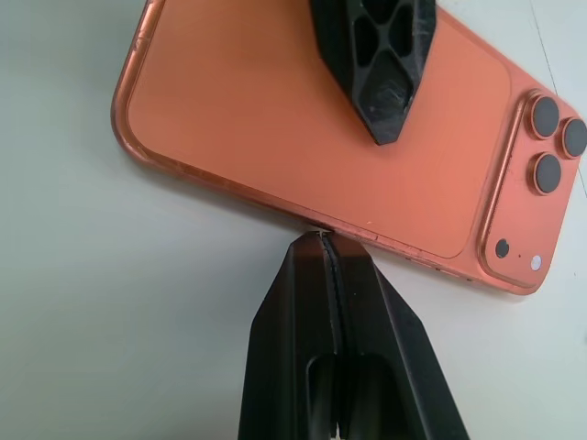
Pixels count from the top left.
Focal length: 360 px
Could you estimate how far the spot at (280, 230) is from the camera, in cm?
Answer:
About 10.0 cm.
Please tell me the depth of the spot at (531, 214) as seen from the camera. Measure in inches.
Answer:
About 5.2 in.
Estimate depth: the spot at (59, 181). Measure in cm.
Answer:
The camera is 8.2 cm from the spot at (59, 181).
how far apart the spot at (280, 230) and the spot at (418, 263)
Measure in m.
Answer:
Approximately 0.048 m.
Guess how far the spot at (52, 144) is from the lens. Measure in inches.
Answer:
Approximately 3.2 in.
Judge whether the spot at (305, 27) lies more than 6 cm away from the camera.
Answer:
yes
